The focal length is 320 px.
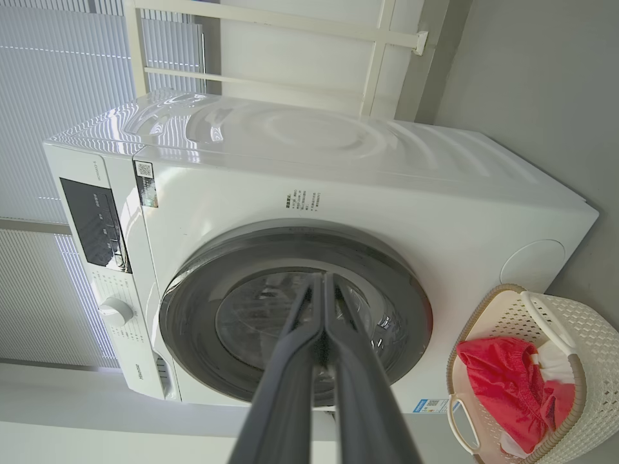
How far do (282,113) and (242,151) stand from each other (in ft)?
0.837

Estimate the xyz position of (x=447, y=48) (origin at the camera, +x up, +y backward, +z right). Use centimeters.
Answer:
(58.4, -97.9, 43.7)

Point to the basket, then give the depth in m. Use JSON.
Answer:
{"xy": [611, 368], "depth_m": 0.339}

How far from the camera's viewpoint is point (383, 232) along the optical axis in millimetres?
459

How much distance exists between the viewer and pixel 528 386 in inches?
18.59

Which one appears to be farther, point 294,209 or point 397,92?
point 397,92

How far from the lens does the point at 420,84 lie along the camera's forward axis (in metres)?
1.056

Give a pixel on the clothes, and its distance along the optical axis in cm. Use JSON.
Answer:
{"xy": [501, 380], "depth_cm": 50.1}

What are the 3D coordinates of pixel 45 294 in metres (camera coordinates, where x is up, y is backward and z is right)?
(-0.339, -1.696, -1.437)

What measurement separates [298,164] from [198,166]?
134mm

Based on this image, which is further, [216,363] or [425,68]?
[425,68]

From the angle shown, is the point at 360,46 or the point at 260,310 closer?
the point at 260,310

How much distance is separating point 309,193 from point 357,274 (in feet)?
0.468

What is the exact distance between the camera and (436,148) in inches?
23.35

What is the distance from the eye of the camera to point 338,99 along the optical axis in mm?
1153

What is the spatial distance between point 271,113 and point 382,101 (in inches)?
25.08

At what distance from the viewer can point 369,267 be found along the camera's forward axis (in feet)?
1.467

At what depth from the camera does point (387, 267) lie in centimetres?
44.0

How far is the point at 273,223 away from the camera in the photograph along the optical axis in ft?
1.450

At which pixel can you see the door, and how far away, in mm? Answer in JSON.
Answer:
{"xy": [191, 309], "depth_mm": 510}
